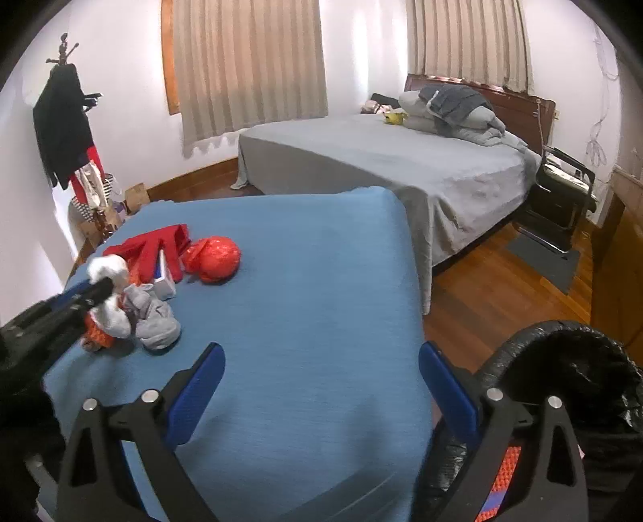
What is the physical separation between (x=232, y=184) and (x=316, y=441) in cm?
223.7

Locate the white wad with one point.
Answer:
(107, 269)

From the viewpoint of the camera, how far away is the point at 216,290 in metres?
0.255

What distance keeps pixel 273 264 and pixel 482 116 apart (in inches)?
66.68

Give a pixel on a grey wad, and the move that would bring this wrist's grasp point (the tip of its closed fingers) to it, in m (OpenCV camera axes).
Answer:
(157, 321), offset (-0.152, 0.008, 0.057)

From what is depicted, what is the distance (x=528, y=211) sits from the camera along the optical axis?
1.415m

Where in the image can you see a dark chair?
(563, 189)

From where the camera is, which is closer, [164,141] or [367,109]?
[164,141]

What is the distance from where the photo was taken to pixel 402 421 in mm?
144

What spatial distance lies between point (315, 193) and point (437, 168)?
1.838 ft

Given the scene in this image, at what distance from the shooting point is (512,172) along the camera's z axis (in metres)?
1.008

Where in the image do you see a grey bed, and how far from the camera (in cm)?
[382, 161], 77.2 cm

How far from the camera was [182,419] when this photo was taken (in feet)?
0.213

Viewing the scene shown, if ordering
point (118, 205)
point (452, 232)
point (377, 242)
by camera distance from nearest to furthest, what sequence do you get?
point (377, 242) → point (452, 232) → point (118, 205)

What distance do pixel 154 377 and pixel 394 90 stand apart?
11.553 ft

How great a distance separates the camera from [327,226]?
0.343m

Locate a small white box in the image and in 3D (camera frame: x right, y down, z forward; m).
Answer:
(165,285), at (-0.174, 0.013, 0.233)

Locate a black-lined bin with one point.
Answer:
(563,361)

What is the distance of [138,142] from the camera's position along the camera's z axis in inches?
61.24

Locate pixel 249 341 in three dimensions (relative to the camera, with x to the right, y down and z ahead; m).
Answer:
(-0.064, 0.059, 0.204)

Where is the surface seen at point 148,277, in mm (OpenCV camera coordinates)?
(-183, 4, 212)

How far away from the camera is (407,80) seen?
2.177m

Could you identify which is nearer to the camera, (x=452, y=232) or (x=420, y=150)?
(x=452, y=232)
